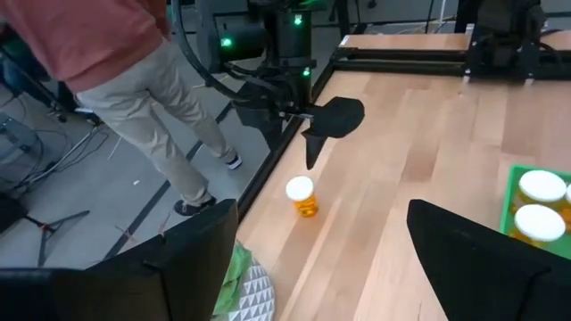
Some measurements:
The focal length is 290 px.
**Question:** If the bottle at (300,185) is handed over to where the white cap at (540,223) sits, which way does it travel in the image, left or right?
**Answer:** right

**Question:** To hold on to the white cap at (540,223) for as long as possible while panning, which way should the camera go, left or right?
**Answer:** right

